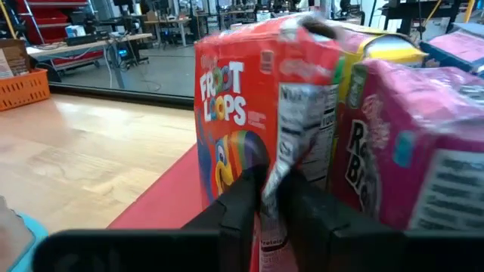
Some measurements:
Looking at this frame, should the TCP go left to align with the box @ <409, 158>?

nope

